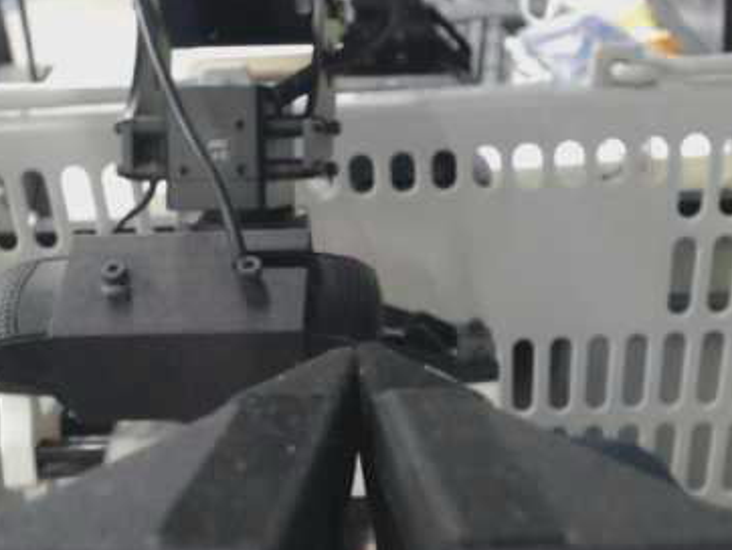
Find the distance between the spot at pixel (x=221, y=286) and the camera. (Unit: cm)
Around 33.3 centimetres.

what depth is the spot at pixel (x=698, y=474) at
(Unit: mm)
I'd estimate 509 millimetres.

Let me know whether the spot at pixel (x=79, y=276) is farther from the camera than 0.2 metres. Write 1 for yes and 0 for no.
1

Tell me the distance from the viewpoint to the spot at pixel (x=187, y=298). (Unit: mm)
Around 331 millimetres.

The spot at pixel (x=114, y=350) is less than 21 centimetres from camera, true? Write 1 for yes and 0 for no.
0

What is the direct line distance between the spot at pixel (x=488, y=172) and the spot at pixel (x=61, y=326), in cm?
roughly 19.7 centimetres

